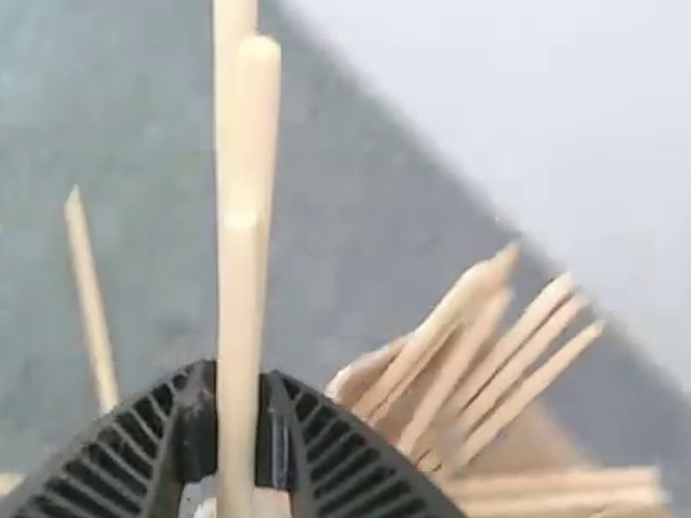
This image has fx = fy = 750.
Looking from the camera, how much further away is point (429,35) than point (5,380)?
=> About 0.139 m.
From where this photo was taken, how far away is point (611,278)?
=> About 0.491 m.
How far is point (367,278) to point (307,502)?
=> About 0.340 m.
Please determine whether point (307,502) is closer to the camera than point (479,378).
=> Yes.
